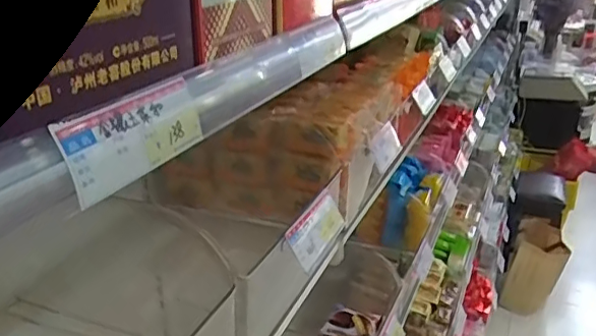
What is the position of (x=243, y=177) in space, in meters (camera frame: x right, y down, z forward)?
(-0.070, 0.012, 0.725)

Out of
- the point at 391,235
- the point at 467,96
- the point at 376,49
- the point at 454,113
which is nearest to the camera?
the point at 376,49

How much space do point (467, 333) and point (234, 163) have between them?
1.23 meters

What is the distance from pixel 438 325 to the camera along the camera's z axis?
4.256 feet

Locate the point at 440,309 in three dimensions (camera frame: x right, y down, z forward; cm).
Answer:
(33.8, 33.3, 133.8)

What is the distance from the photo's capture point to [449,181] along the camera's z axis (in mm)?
1366

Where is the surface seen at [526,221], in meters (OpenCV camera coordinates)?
(1.047, 0.245, 2.594)

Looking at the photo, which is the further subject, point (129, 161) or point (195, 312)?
point (195, 312)

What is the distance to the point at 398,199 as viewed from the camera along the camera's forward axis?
1.22 metres

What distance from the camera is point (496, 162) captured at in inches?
104.20

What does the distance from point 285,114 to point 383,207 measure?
1.994ft

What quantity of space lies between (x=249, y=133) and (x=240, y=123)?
1.7 centimetres

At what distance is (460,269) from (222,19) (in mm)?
1287

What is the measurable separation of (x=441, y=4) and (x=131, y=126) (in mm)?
1725

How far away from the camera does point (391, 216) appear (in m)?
1.23

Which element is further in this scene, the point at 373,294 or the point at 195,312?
the point at 373,294

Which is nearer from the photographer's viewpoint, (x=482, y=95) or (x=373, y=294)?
(x=373, y=294)

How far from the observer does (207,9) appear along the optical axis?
1.201ft

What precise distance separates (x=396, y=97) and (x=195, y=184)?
32.8cm

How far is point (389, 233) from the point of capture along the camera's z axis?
1.24 metres

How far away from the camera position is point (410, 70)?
99.6 centimetres

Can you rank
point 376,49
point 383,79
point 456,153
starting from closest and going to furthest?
point 383,79, point 376,49, point 456,153

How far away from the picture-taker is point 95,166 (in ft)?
0.89
